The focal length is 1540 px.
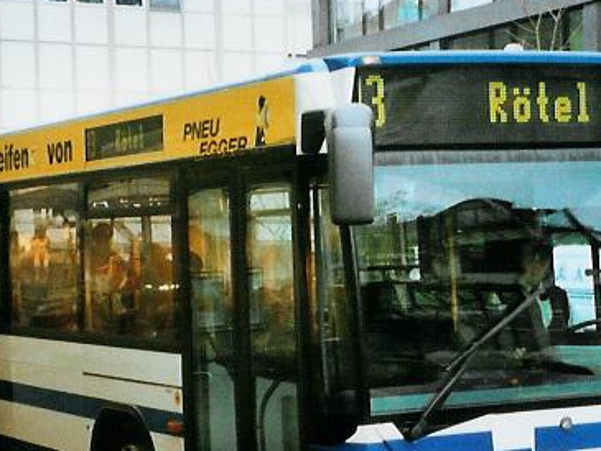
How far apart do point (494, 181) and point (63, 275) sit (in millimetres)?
3608

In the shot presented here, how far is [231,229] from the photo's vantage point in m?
8.17

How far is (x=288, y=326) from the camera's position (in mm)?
7563

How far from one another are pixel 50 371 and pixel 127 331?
127cm

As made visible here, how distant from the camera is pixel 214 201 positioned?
8.36 m

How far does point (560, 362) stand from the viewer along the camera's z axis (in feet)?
25.0

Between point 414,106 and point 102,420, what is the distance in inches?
130

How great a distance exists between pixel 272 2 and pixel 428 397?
6503 centimetres

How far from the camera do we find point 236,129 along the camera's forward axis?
26.7 ft

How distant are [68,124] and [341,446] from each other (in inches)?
152

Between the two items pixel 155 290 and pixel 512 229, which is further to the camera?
pixel 155 290

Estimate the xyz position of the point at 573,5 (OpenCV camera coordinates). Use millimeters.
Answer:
(7625, -6142, 43648)

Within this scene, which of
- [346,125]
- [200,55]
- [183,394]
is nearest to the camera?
[346,125]

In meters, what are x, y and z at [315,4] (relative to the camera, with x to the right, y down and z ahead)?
(0.52, -8.00, 55.90)

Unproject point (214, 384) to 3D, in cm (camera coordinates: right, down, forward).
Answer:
(-46, 86, 830)

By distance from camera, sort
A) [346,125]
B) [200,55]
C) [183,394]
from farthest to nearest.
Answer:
[200,55] > [183,394] > [346,125]

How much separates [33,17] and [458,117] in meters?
58.4

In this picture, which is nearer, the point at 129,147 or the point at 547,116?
the point at 547,116

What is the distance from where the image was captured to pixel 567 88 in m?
7.90

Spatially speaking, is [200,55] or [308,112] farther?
[200,55]

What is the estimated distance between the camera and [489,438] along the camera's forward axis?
7.37 metres

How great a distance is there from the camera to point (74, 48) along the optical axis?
65.3 meters

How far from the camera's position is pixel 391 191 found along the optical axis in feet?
24.2
